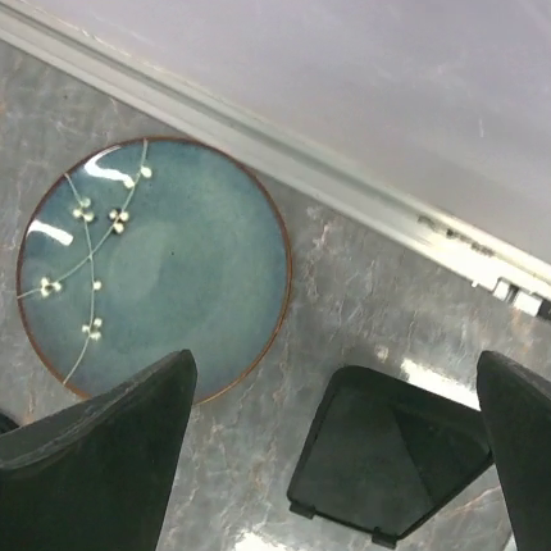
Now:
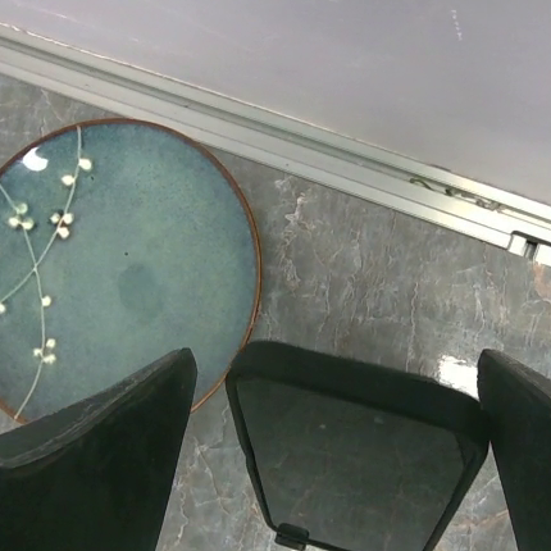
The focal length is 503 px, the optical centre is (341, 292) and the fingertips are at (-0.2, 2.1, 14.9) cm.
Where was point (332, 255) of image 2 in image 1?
[348, 278]
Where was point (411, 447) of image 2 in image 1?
[421, 441]
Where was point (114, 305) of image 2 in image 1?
[157, 296]
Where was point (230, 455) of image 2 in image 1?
[241, 435]
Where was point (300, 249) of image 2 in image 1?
[322, 269]
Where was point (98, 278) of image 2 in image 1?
[144, 271]
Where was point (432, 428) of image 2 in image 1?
[441, 426]
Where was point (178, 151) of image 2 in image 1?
[229, 174]
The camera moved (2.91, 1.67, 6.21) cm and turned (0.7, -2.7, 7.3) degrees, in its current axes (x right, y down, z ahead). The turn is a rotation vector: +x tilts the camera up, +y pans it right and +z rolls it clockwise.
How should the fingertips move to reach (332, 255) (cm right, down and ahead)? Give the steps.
Match in image 1: (348, 278)
Lens distortion: small
With the camera's turn undone = (348, 278) rotated by (-0.7, 2.7, -7.3) degrees = (370, 282)
Parallax in x = 370 − 332 = 38 px
Pixels from centre = 370 − 341 = 29 px
Depth = (focal length × move right − pixels from centre × move ahead) ÷ parallax = (503 × 2.91 − 29 × 6.21) ÷ 38 = (1463.73 − 180.09) ÷ 38 = 1283.64 ÷ 38 = 33.8 cm
Right of the camera = (x − centre x) × depth ÷ focal length = (332 − 341) × 33.8 ÷ 503 = -0.6 cm
Down from the camera = (y − centre y) × depth ÷ focal length = (255 − 292) × 33.8 ÷ 503 = -2.5 cm
From the fingertips = (right, down, depth) − fingertips = (-0.6, -2.5, 33.8) − (-0.2, 2.1, 14.9) = (-0.4, -4.6, 18.9) cm
Between the fingers? no
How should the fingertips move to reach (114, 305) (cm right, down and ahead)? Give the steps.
Match in image 1: (157, 296)
Lens distortion: small
With the camera's turn undone = (157, 296) rotated by (-0.7, 2.7, -7.3) degrees = (186, 324)
Parallax in x = 186 − 114 = 72 px
Pixels from centre = 186 − 341 = -155 px
Depth = (focal length × move right − pixels from centre × move ahead) ÷ parallax = (503 × 2.91 − (-155) × 6.21) ÷ 72 = (1463.73 − (-962.55)) ÷ 72 = 2426.28 ÷ 72 = 33.7 cm
Right of the camera = (x − centre x) × depth ÷ focal length = (114 − 341) × 33.7 ÷ 503 = -15.2 cm
Down from the camera = (y − centre y) × depth ÷ focal length = (305 − 292) × 33.7 ÷ 503 = 0.9 cm
From the fingertips = (right, down, depth) − fingertips = (-15.2, 0.9, 33.7) − (-0.2, 2.1, 14.9) = (-15.0, -1.2, 18.8) cm
Between the fingers? no
